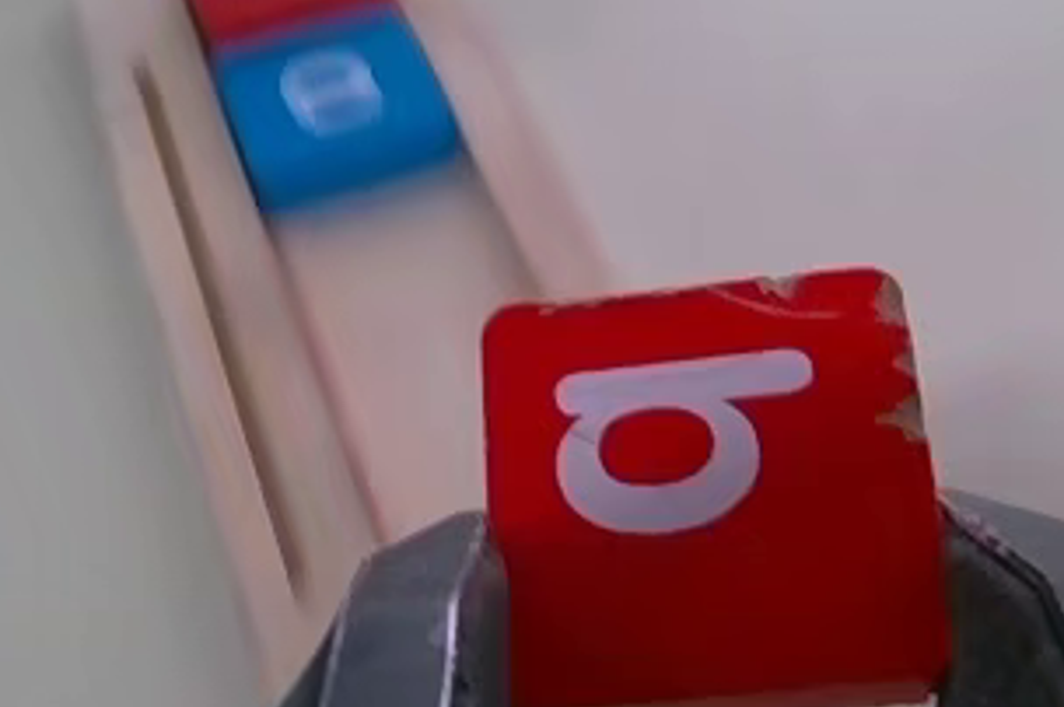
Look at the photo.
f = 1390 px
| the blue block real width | 33 mm |
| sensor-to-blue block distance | 217 mm |
